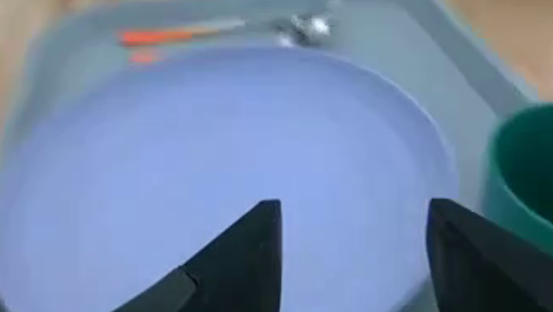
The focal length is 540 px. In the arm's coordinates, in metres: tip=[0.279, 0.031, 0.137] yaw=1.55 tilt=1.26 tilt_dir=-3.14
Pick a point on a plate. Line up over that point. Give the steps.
Plate: pixel (352, 226)
Spot straight below the gripper: below the image
Error right in the image ≈ 0.007 m
Error up in the image ≈ 0.130 m
Image right, in the arm's axes = (cos(yaw), sin(yaw)) = (cos(1.55), sin(1.55)) = (0.021, 1.000)
Image up, in the arm's axes = (-sin(yaw), cos(yaw)) = (-1.000, 0.021)
Move = error right × image right + error up × image up = 0.007 × (0.021, 1.000) + 0.130 × (-1.000, 0.021) = (-0.130, 0.010) m
Target = tip + move = (0.279, 0.031) + (-0.130, 0.010) = (0.149, 0.041) m
Distance to move = √((-0.130)² + 0.010²) = 0.130 m
Lined up before moving (within 0.02 m)? 0.130 ≥ 0.02, so no
